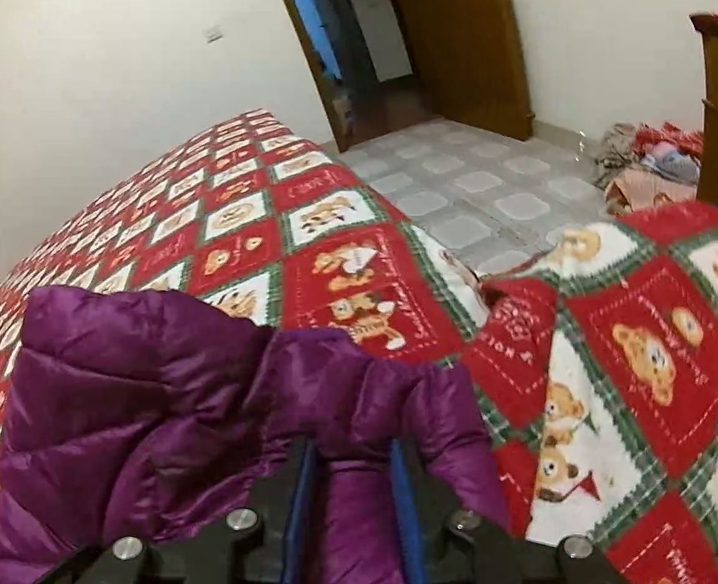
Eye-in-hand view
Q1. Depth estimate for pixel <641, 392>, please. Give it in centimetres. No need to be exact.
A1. Approx. 12 centimetres

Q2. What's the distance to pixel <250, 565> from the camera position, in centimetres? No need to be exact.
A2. Approx. 6 centimetres

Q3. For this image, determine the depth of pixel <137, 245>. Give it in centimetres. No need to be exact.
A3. Approx. 48 centimetres

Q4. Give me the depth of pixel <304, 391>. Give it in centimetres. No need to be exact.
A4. Approx. 12 centimetres

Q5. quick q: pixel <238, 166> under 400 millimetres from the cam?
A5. No

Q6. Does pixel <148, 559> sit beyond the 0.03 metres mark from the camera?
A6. Yes

